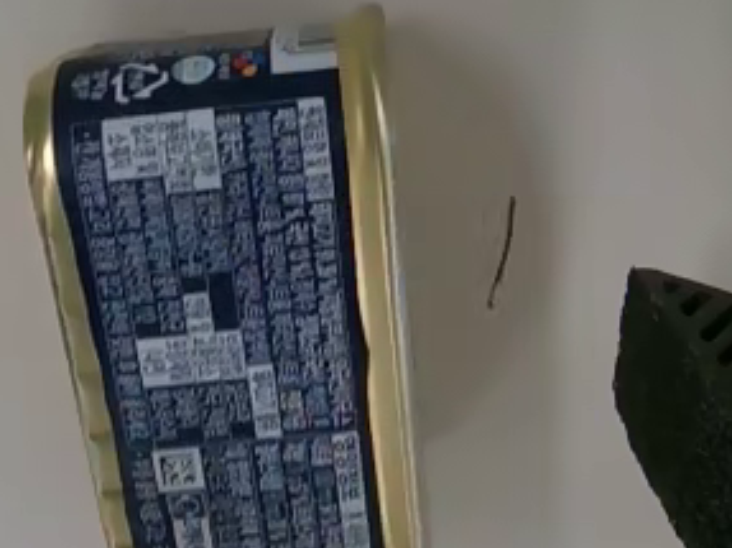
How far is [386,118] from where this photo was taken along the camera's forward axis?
13.5 cm

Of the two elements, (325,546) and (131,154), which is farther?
(325,546)

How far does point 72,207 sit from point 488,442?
0.109 meters

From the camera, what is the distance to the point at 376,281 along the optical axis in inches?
5.44

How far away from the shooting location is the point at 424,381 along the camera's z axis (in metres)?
0.204

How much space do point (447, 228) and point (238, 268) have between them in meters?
0.067

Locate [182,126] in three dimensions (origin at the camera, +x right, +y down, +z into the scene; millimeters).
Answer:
(-24, -19, 132)

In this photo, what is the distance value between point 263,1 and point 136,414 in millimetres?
77

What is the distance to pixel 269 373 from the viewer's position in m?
0.142

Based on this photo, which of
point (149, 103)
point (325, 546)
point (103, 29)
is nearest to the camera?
point (149, 103)

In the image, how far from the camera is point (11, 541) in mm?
204

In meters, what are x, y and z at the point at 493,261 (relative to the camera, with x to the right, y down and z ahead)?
(0.025, -0.002, 0.197)

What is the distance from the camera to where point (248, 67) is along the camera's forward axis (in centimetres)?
13.4

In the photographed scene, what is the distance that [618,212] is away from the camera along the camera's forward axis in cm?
19.7

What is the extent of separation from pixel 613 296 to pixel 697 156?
0.104 ft

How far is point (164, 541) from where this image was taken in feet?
0.498

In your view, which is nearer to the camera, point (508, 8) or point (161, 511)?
point (161, 511)

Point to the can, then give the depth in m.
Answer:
(218, 319), 0.139 m
